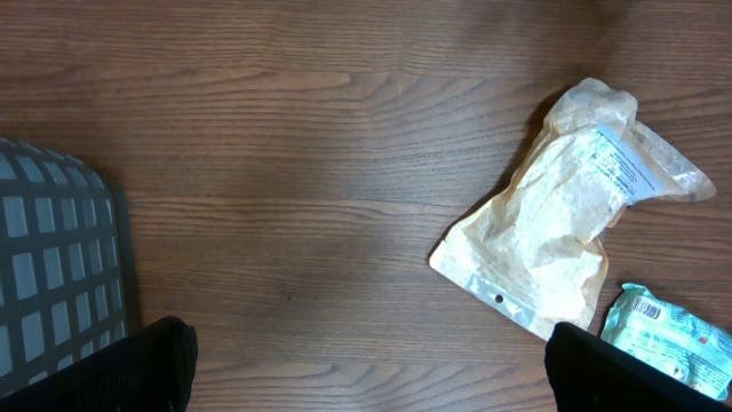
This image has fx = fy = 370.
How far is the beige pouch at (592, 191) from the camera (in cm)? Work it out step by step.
Real size ≈ 20.9 cm
Endpoints: (487, 302), (651, 131)
Size in the image = √((651 − 487)² + (302 − 131)²) = 237 px
Distance = focal length × real size ÷ size in the image = 370 × 20.9 ÷ 237 = 32.6 cm
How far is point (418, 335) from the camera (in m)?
0.368
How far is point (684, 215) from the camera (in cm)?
36.9
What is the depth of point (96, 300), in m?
0.278
